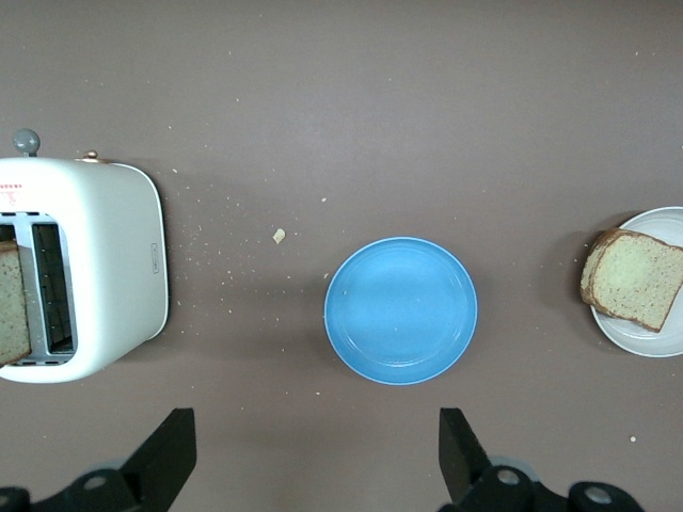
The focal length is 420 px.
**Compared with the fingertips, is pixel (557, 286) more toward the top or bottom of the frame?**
top

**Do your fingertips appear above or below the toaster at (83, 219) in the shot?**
below

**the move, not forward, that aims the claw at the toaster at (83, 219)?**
9.3 in to the left, then 3.2 in up

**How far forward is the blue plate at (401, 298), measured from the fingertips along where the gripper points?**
15.3 in

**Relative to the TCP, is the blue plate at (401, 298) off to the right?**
yes

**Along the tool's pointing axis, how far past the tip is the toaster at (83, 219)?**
9.0 in

